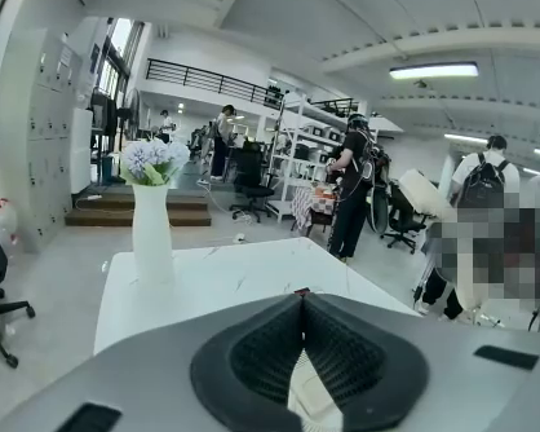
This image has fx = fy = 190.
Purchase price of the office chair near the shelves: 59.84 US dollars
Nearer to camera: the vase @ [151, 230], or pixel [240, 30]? The vase @ [151, 230].
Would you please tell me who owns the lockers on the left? Sorry, I can't tell from the photo.
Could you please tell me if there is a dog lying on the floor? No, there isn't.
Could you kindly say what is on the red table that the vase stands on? The table is actually white.
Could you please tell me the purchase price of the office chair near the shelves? The purchase price of the office chair near the shelves is 59.84 US dollars.
